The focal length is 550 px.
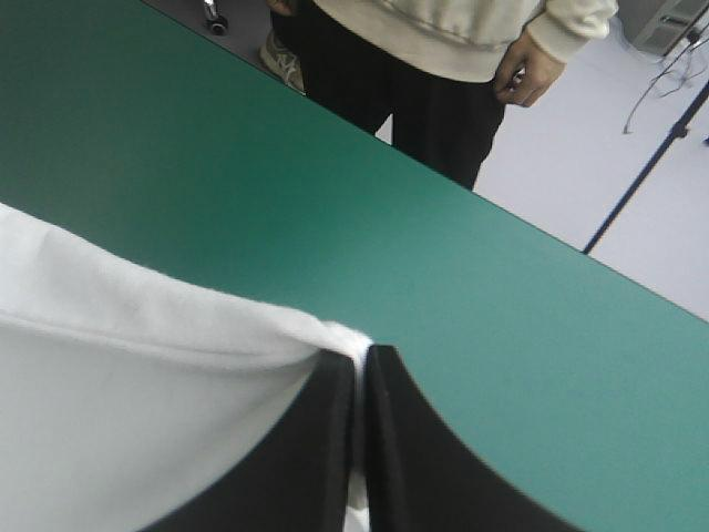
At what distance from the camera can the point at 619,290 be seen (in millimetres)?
573

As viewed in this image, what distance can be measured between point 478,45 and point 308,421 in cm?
65.9

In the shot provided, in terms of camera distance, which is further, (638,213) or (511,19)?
(638,213)

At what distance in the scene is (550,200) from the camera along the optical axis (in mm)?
1709

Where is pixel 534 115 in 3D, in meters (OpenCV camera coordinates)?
(0.619, -0.426, 1.881)

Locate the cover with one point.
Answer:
[144,377]

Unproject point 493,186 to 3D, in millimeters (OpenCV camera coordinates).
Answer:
(429, -165, 1678)

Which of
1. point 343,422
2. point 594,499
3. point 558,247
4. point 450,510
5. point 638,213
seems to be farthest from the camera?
point 638,213

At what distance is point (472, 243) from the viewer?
0.566 m

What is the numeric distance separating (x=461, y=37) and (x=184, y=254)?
41.7 cm

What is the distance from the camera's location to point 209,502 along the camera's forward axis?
0.064m

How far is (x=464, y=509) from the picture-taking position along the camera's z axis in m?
0.063

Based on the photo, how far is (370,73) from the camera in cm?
77.9

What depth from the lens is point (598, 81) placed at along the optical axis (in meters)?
2.058

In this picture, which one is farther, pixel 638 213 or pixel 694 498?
pixel 638 213

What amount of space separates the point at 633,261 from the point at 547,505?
1.508m

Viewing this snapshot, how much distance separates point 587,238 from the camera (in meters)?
1.658

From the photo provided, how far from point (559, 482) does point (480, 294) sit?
0.569 feet
